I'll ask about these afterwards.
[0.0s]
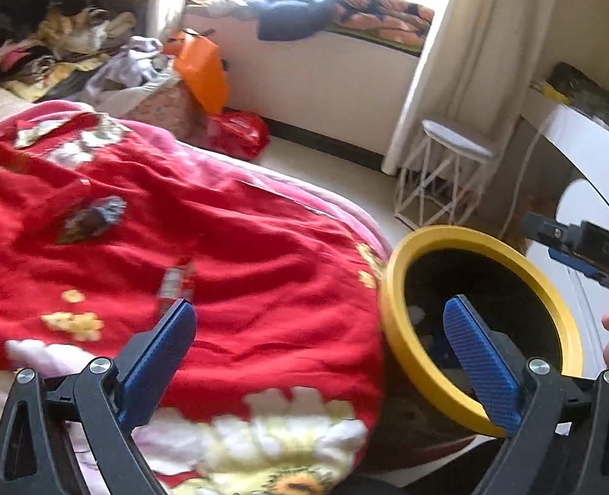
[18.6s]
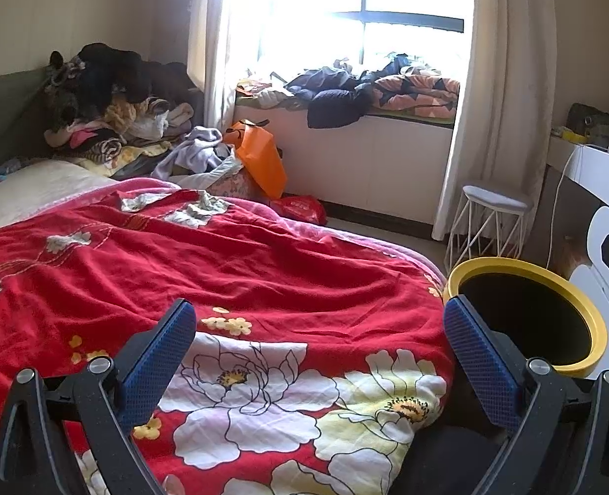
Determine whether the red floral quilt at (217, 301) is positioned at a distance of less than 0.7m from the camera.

Yes.

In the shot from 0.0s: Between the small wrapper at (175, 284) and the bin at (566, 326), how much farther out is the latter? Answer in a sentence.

The distance from the camera to the bin at (566, 326) minus the distance to the small wrapper at (175, 284) comes out to 0.039m.

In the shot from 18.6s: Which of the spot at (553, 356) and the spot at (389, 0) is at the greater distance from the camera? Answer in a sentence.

As for the spot at (553, 356) and the spot at (389, 0), the farther away is the spot at (389, 0).

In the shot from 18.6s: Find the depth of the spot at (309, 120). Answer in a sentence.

Looking through the camera, the spot at (309, 120) is about 1.660m away.

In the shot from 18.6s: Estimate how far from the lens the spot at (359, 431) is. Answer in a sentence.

The spot at (359, 431) lies at roughly 0.203m from the camera.

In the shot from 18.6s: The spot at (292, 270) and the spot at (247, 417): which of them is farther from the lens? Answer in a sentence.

Of the pair the spot at (292, 270) and the spot at (247, 417), the one farther out is the spot at (292, 270).

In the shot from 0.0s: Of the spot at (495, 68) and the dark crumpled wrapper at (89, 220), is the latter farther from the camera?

No.

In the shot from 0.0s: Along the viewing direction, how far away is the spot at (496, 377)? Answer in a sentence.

The estimated depth of the spot at (496, 377) from the camera is 0.071m.

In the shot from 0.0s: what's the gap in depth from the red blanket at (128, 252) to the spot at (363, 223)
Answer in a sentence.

Along the viewing axis, the spot at (363, 223) lies beyond the red blanket at (128, 252) by 0.150m.

